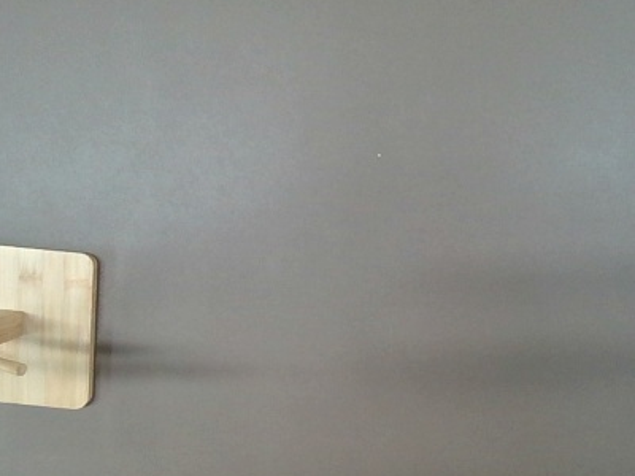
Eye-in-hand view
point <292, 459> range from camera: 62.6 cm
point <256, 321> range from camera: 62.3 cm
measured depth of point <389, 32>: 61.1 cm
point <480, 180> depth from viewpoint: 61.3 cm
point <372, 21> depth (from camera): 61.1 cm
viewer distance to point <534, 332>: 61.6 cm
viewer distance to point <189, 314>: 62.4 cm
